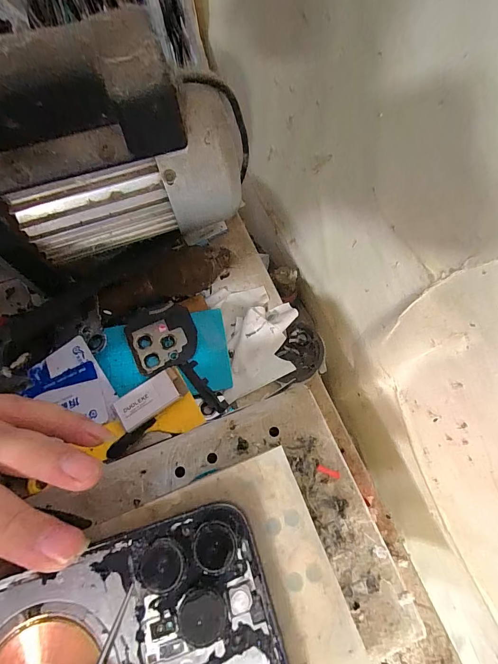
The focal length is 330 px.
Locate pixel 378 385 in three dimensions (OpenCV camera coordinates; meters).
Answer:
(0.121, 0.050, 0.313)

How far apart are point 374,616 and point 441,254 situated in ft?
0.640

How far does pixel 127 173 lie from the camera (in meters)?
0.229

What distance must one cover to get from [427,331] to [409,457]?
0.492 ft

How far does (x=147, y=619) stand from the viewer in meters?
0.116

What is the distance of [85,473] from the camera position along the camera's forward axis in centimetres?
12.8

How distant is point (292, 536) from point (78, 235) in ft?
0.794

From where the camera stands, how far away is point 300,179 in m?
0.333

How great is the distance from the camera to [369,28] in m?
0.189

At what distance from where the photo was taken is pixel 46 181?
8.56 inches

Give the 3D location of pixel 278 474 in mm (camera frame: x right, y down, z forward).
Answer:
(12, 60, 141)

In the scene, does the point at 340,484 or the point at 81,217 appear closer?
the point at 340,484

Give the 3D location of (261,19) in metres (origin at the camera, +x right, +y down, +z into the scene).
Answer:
(0.015, -0.392, 0.418)

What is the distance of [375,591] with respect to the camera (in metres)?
0.166

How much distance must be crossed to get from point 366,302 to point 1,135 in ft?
0.927

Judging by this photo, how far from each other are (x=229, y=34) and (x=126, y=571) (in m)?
0.516

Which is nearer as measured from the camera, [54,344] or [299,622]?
[299,622]

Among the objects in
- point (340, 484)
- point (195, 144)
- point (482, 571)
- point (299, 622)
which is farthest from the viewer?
point (482, 571)

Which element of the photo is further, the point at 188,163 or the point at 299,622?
the point at 188,163

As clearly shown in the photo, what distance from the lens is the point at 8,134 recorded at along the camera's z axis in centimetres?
19.4

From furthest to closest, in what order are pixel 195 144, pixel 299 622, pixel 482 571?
pixel 482 571 > pixel 195 144 > pixel 299 622

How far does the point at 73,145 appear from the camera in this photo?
0.209 metres

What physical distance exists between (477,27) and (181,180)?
0.577 feet
